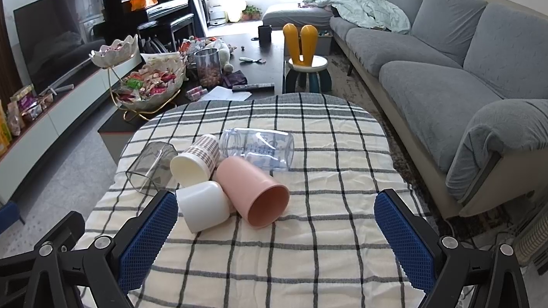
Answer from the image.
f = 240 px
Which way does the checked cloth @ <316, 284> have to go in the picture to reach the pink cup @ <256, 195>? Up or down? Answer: Up
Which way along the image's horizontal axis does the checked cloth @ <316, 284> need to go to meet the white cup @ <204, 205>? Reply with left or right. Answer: Left
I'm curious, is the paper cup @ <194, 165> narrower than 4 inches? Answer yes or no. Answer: Yes
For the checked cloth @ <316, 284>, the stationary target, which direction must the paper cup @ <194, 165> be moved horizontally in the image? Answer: Right
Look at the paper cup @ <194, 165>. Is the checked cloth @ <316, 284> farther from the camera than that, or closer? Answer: Closer
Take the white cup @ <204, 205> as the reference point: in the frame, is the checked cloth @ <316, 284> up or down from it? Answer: Down
